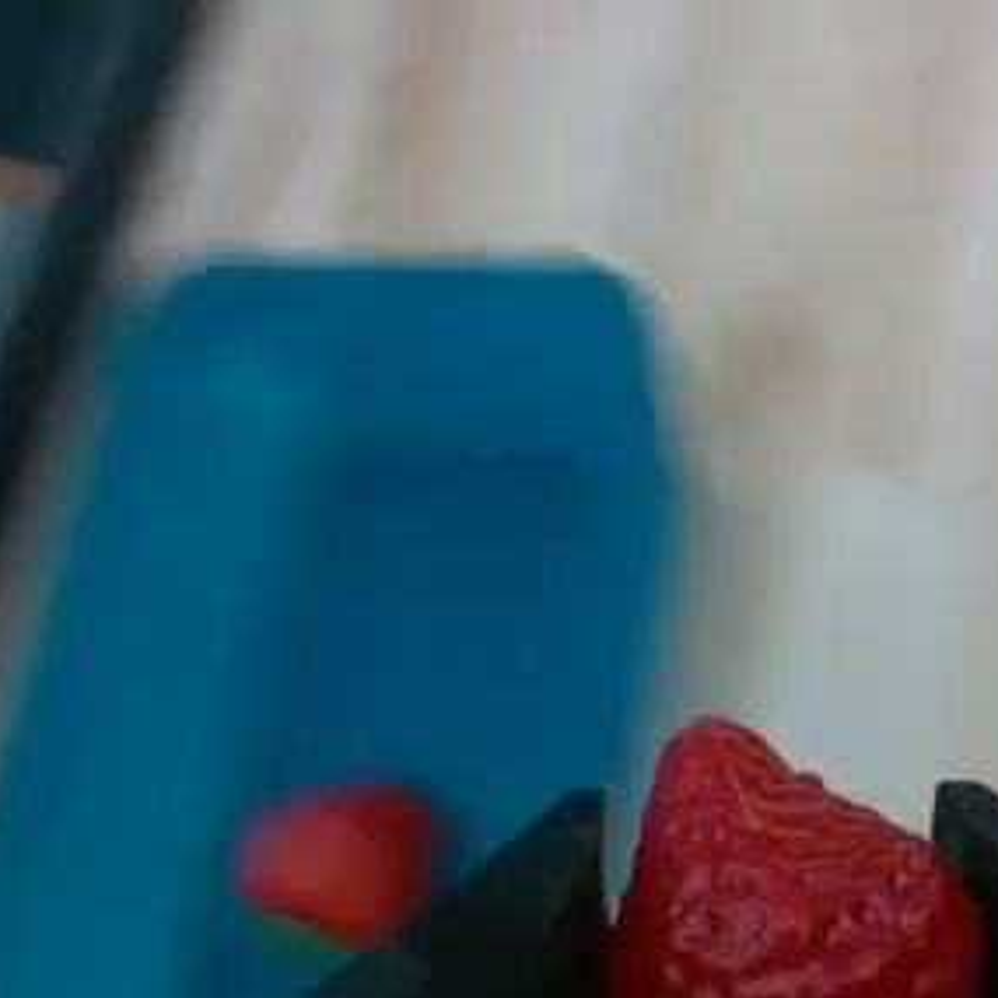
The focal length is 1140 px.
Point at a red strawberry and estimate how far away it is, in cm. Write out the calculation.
Pixel: (341, 852)
Opposite edges: (239, 866), (432, 866)
Apparent size = 432 - 239 = 193 px
Real size ≈ 4.1 cm
Distance from the camera = focal length * real size / apparent size = 1140 * 4.1 / 193 = 24.2 cm
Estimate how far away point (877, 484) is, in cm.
26.7
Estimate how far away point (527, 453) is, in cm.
29.2
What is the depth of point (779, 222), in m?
0.29
